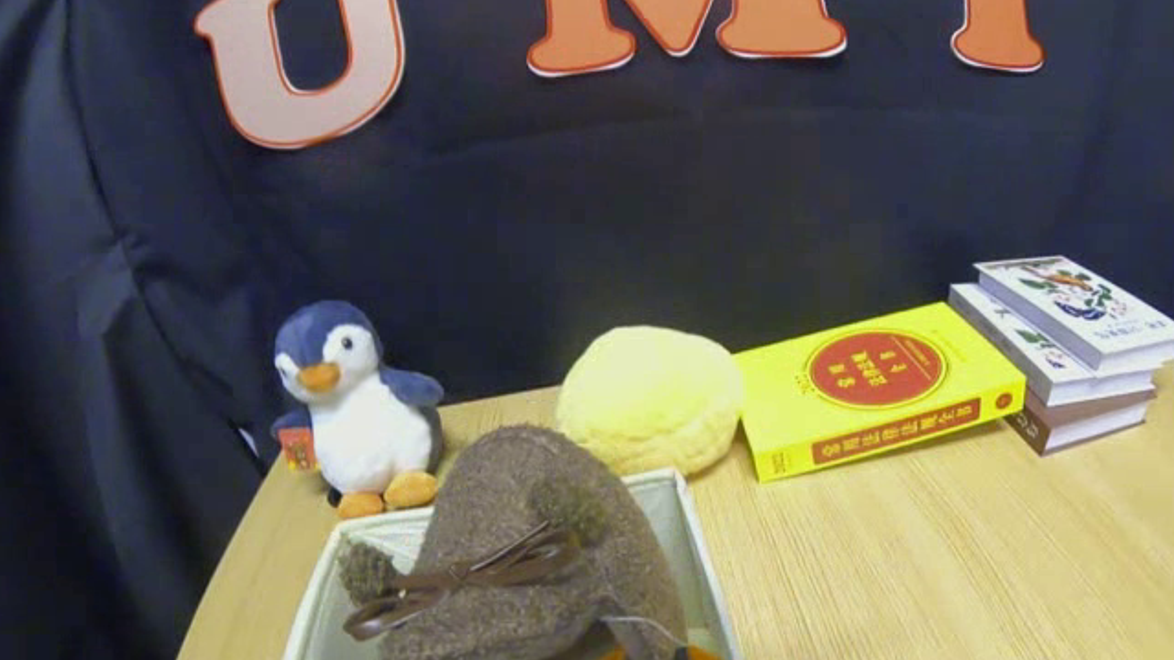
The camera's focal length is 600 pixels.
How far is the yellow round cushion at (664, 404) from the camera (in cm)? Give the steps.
Actual span ≈ 14.8 cm
Edges: (563, 383), (739, 421)
Apparent span = sqrt((739 - 563)^2 + (421 - 383)^2) = 180 px
Distance = focal length * actual span / apparent span = 600 * 14.8 / 180 = 49.3 cm
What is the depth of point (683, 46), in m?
0.544
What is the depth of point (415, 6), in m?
0.484
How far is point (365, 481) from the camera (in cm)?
47.9
